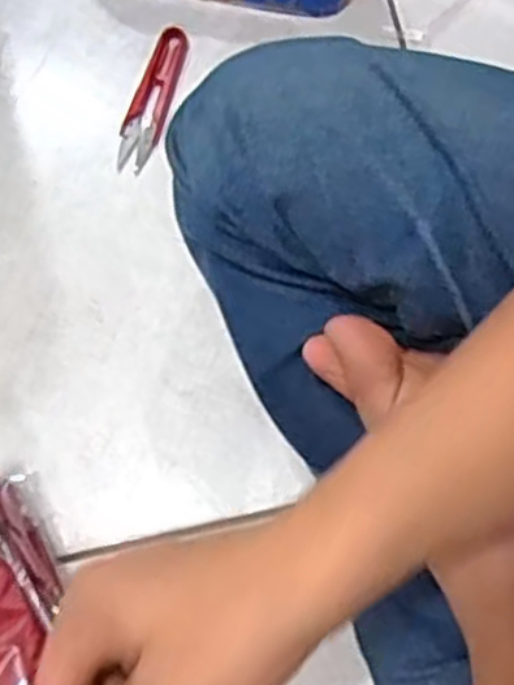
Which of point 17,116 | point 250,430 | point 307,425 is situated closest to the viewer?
point 307,425

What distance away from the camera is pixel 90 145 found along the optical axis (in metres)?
0.58

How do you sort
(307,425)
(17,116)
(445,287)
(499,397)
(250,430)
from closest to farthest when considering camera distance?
(499,397) < (445,287) < (307,425) < (250,430) < (17,116)

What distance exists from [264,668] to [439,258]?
0.597 ft

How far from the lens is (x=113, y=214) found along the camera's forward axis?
576 millimetres

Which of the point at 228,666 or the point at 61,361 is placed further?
the point at 61,361

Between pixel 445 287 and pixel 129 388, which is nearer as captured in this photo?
pixel 445 287

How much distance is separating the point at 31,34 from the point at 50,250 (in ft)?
0.52

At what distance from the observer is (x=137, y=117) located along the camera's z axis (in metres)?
0.59

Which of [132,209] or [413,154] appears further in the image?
[132,209]

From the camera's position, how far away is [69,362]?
1.808 ft

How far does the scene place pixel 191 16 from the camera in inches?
23.90

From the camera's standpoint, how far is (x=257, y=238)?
0.43 meters

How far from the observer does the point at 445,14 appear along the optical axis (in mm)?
598

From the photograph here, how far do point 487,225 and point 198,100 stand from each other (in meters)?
0.16

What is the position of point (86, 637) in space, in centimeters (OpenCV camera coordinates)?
(-5.9, 10.2, 33.7)

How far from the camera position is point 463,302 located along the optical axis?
39.8cm

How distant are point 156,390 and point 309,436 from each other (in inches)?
5.04

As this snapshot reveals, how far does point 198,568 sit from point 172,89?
36.2 centimetres

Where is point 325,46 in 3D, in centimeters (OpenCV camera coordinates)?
(3.3, -14.3, 43.8)

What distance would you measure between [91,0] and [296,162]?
0.927ft

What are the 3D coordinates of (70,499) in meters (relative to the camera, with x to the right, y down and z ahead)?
(-0.102, 0.086, 0.531)

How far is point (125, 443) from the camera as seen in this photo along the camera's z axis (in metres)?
0.54
